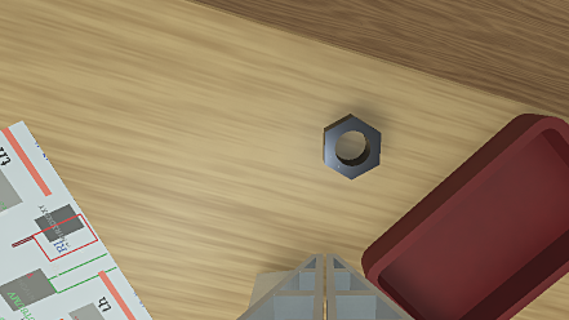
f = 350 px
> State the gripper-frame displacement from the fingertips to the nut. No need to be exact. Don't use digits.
right: two centimetres, up: one centimetre, forward: thirteen centimetres
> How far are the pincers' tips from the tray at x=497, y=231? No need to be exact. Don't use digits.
twenty-one centimetres
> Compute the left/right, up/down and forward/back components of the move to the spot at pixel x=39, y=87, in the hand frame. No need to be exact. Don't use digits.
left: nineteen centimetres, up: six centimetres, forward: thirteen centimetres
